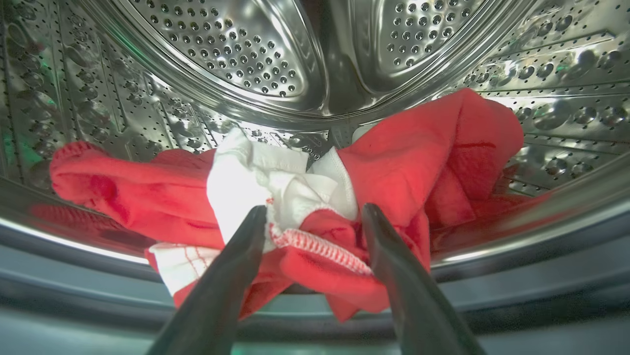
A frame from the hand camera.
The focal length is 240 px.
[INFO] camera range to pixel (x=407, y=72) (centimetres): 31
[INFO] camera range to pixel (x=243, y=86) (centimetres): 33
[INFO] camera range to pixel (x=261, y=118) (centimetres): 35
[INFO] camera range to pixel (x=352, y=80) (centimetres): 32
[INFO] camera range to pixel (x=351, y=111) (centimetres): 35
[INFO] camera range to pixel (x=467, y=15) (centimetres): 26
